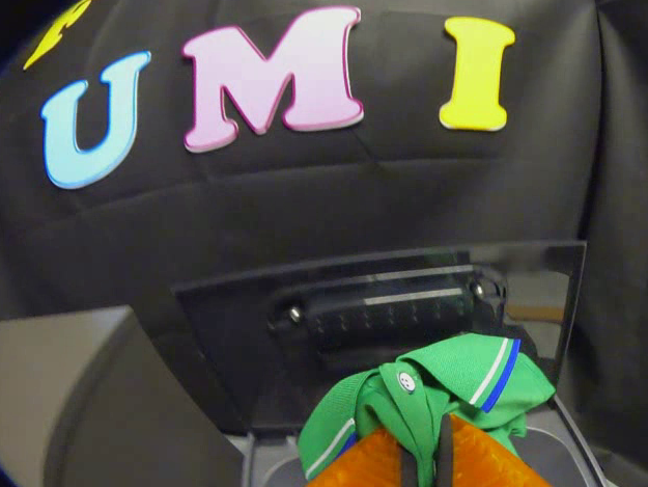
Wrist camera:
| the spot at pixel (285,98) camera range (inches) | 23.9 |
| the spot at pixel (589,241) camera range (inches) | 26.9 |
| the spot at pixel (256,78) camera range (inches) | 23.1 |
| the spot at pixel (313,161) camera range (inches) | 26.1 |
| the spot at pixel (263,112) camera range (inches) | 24.4 |
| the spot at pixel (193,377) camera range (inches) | 33.7 |
